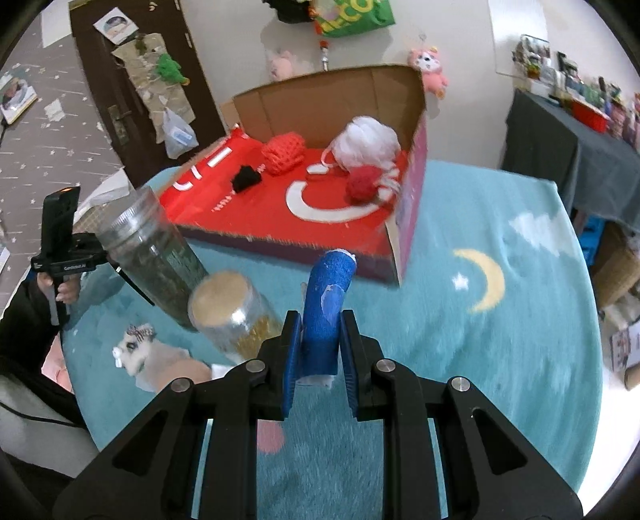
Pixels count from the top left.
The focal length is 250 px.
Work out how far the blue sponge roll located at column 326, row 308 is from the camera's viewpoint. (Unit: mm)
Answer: 116
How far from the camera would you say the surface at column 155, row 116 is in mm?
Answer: 1048
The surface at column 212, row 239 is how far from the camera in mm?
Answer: 259
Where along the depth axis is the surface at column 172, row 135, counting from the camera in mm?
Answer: 1120
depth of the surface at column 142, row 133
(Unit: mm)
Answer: 1033
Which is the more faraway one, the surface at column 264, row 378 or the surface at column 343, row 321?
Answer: surface at column 343, row 321
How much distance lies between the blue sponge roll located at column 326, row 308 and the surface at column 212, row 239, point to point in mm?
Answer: 193
